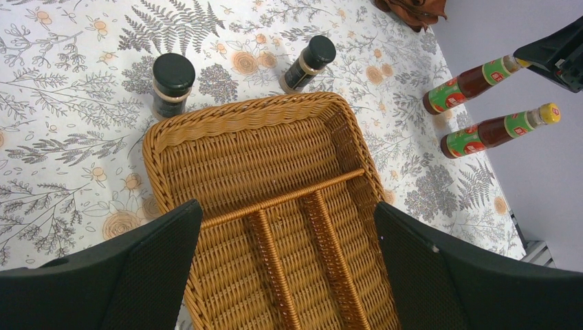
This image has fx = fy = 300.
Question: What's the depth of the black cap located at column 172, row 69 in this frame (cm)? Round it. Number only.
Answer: 30

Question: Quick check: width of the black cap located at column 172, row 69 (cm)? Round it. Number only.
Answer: 4

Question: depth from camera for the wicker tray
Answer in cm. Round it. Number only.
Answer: 43

